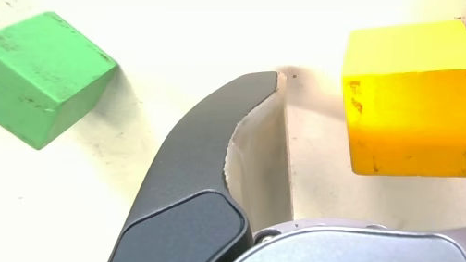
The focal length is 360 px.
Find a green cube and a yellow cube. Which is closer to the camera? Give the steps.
Green cube: pixel (48, 74), depth ≈ 15.1 cm
Yellow cube: pixel (414, 77), depth ≈ 10.5 cm
Compare the depths: 10.5 < 15.1
Answer: yellow cube
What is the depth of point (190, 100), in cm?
18.1
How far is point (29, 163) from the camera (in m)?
0.244
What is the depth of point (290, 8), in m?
0.144
